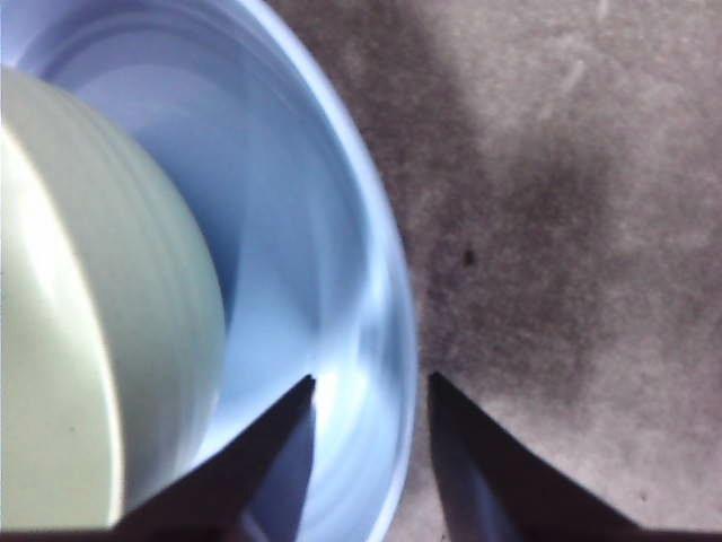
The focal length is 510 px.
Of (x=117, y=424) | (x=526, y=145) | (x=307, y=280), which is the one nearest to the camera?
(x=117, y=424)

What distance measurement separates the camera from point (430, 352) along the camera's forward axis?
0.129 meters

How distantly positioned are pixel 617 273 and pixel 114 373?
99 mm

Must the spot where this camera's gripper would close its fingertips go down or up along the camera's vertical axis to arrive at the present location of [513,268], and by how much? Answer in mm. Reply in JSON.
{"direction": "up", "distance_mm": 30}

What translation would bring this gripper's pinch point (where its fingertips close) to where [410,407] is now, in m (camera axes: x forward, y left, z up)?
(0.001, -0.009, -0.004)

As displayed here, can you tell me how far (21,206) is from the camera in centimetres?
15.2

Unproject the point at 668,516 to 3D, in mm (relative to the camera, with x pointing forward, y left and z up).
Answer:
(111, -65, -54)

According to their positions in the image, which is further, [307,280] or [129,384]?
[307,280]

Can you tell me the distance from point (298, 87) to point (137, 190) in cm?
4.3

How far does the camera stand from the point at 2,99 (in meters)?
0.089

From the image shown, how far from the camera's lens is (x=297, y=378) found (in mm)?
144

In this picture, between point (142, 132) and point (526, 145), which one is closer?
point (526, 145)

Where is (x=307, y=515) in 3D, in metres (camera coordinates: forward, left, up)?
(0.152, 0.019, -0.073)

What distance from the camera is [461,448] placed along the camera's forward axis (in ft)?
0.292

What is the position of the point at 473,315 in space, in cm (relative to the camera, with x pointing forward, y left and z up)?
(12.2, -2.5, -1.1)

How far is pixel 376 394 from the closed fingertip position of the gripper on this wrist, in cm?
1.3

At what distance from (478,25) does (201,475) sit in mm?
101

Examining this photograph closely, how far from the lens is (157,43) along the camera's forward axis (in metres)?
0.139

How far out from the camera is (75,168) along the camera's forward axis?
0.298 ft

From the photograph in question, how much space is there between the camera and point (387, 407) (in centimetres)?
13.4

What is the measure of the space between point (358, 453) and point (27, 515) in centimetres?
9.7

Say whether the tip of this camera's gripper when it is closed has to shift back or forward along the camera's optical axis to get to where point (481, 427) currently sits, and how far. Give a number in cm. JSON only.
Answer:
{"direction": "back", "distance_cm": 3.0}

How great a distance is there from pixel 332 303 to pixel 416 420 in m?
0.039

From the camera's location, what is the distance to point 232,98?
132mm

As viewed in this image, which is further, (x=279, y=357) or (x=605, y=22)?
(x=279, y=357)

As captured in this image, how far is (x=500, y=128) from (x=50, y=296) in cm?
16.1

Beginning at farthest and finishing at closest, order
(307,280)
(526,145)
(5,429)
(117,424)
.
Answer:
1. (5,429)
2. (307,280)
3. (526,145)
4. (117,424)
